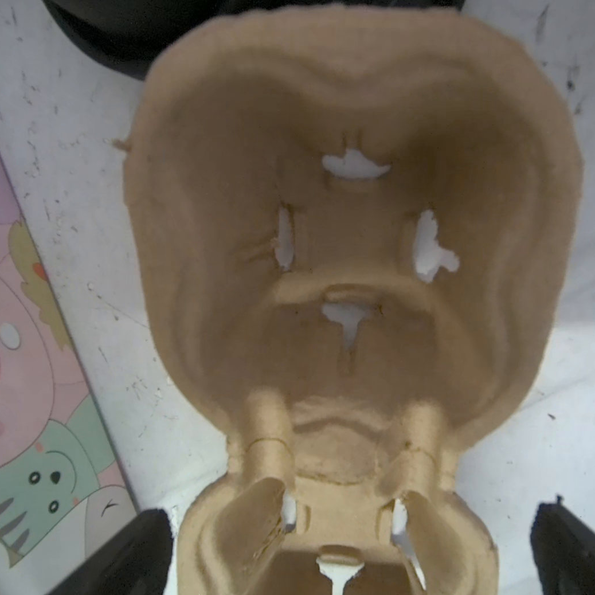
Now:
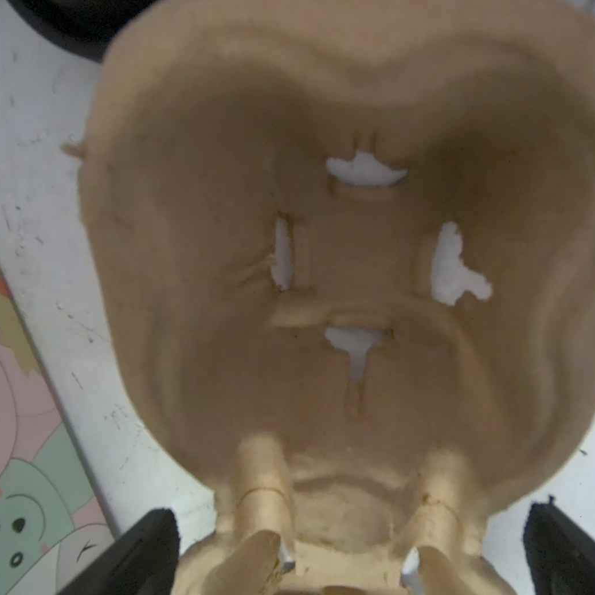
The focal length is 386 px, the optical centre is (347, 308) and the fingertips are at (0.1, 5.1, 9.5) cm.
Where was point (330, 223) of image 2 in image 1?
[325, 211]
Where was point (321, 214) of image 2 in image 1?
[318, 203]
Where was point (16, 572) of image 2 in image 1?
[53, 517]
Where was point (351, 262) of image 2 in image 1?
[344, 245]
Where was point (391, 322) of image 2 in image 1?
[379, 298]
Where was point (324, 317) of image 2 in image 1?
[320, 294]
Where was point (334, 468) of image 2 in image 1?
[328, 413]
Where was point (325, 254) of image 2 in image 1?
[321, 237]
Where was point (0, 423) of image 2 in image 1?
[40, 388]
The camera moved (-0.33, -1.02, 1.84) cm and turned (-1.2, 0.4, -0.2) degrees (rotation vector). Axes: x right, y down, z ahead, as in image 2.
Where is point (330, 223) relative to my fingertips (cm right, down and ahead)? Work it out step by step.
In image 1: (325, 211)
Lens distortion: small, but non-square pixels can throw off triangulation
Estimated depth: about 10.9 cm
Right of the camera: about -0.5 cm
Down from the camera: about -2.2 cm
From the fingertips = (right, down, depth) - fingertips = (-0.5, -2.2, 10.9) - (0.1, 5.1, 9.5) = (-0.6, -7.3, 1.4) cm
Between the fingers? no
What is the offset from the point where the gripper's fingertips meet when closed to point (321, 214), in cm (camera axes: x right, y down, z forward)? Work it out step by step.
In image 1: (318, 203)
Lens distortion: small, but non-square pixels can throw off triangulation
Estimated depth: about 10.8 cm
Right of the camera = (x - centre x) * depth / focal length = (321 - 347) * 10.8 / 386 = -0.7 cm
Down from the camera = (y - centre y) * depth / focal length = (214 - 308) * 10.8 / 386 = -2.6 cm
From the fingertips = (right, down, depth) - fingertips = (-0.7, -2.6, 10.8) - (0.1, 5.1, 9.5) = (-0.8, -7.7, 1.3) cm
Between the fingers? no
